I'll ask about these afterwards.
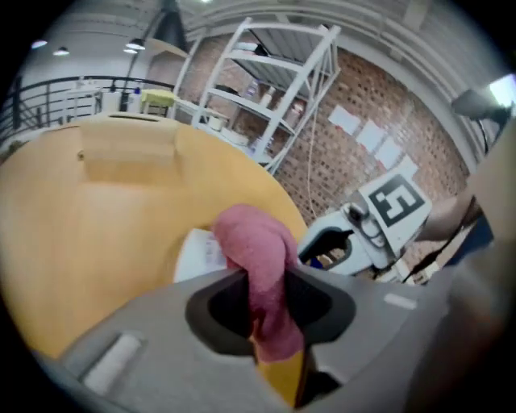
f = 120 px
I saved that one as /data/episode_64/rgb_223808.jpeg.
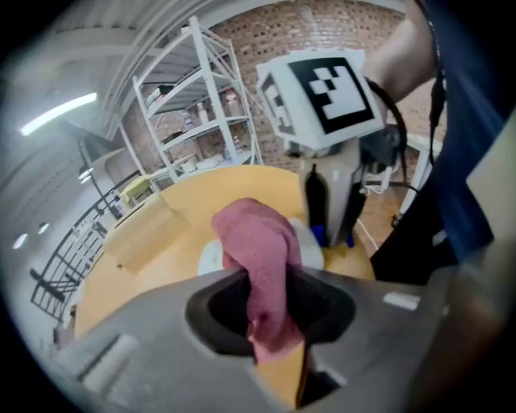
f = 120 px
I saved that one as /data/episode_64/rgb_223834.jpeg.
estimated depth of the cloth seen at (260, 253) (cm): 8.9
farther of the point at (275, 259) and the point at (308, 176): point at (308, 176)
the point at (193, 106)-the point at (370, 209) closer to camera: point at (370, 209)
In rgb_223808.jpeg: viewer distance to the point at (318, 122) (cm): 112.4
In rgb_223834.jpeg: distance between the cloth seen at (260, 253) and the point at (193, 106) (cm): 197.5
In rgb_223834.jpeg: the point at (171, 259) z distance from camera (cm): 20.7
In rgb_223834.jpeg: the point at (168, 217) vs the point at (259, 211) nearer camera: point at (259, 211)
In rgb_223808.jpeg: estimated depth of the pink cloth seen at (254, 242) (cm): 10.2
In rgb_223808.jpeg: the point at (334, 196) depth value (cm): 129.3
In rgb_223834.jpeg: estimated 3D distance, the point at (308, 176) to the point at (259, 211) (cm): 8.5
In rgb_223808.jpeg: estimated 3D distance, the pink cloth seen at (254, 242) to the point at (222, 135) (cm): 133.2
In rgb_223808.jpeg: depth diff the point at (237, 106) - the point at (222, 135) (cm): 33.1
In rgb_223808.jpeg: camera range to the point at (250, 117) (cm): 145.8
